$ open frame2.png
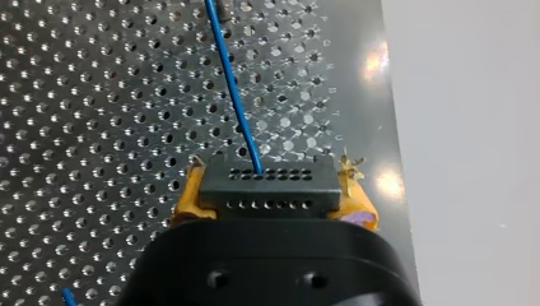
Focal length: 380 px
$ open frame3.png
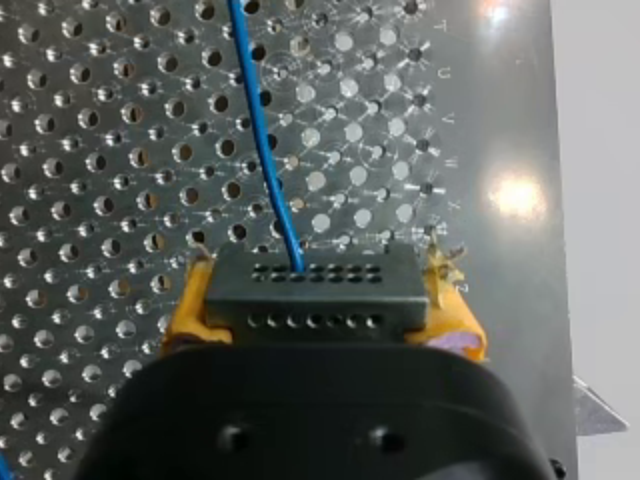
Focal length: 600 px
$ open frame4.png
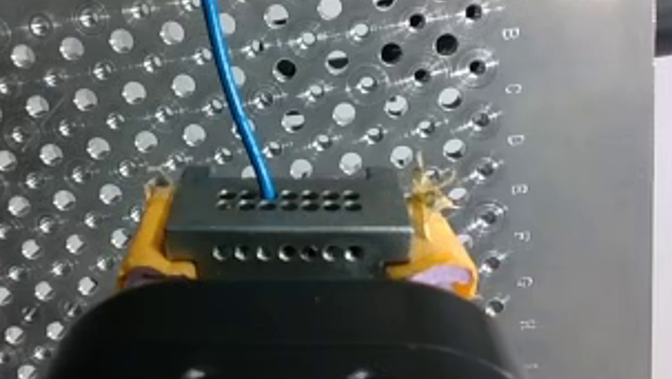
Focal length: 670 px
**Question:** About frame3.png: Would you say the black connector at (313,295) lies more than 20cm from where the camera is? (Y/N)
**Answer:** N

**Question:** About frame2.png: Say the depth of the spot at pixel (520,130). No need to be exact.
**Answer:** 35cm

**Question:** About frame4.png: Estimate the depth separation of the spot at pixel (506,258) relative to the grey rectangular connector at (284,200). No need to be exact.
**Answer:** 18cm

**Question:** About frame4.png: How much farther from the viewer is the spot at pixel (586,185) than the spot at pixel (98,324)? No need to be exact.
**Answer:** 21cm

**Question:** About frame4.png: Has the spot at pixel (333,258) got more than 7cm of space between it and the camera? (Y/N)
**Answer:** Y

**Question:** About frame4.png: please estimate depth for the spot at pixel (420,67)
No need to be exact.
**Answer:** 27cm

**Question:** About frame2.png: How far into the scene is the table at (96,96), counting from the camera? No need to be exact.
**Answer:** 34cm

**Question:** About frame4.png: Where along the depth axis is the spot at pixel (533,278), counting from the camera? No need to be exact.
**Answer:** 30cm

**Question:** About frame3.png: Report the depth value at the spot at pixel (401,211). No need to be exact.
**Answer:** 30cm

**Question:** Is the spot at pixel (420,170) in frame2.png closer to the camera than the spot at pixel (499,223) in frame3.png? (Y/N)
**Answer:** N

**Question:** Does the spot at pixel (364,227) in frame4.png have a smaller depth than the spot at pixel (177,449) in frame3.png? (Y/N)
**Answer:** N

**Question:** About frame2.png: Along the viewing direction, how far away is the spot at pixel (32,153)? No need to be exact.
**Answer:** 33cm

